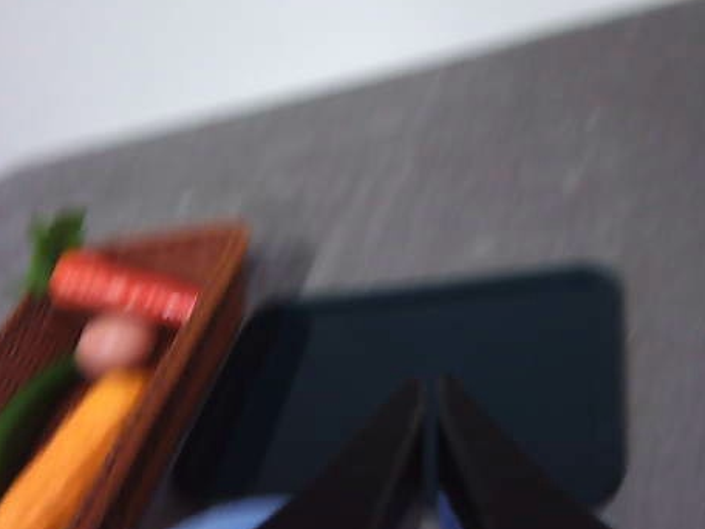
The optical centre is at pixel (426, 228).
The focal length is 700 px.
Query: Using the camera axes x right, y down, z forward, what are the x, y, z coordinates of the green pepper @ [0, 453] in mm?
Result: [-266, 141, 437]
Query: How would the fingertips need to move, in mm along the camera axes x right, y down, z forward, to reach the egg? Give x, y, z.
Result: [-215, 47, 359]
